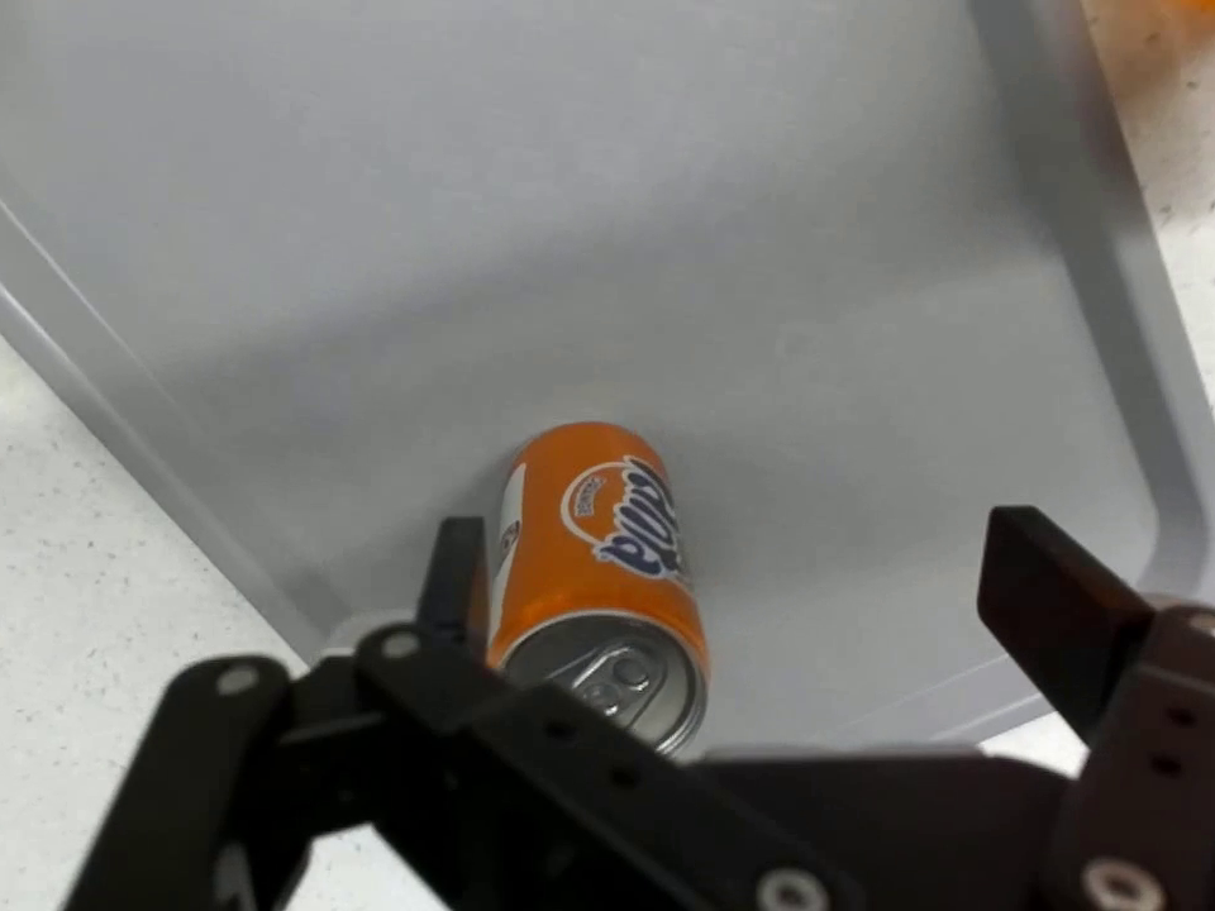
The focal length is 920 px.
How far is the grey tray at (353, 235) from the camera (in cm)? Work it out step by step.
Actual size ≈ 35.7 cm
Opposite edges: (41, 372), (1196, 372)
Size in pixels = 1196 - 41 = 1155 px
Distance = focal length × actual size / size in pixels = 920 × 35.7 / 1155 = 28.4 cm
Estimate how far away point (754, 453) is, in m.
0.314
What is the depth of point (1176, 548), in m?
0.325
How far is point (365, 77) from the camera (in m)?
0.260
